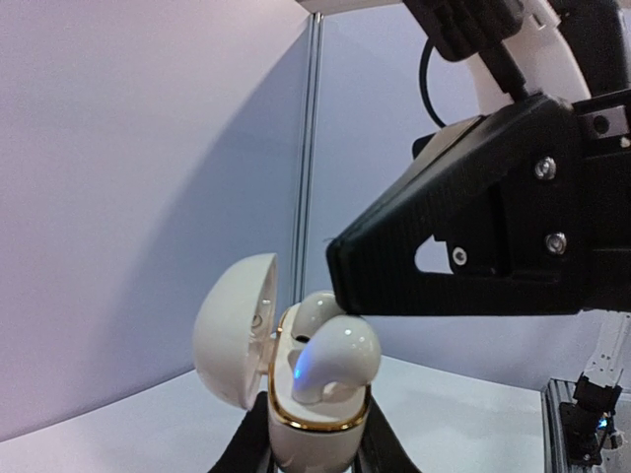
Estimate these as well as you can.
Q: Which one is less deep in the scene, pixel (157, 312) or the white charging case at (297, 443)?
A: The white charging case at (297, 443)
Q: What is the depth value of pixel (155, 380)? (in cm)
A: 58.2 centimeters
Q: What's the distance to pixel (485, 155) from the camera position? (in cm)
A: 6.9 centimeters
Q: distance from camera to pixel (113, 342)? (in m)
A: 0.499 meters
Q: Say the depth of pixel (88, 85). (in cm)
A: 40.2 centimeters
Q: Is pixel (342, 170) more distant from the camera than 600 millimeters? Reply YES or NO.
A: YES
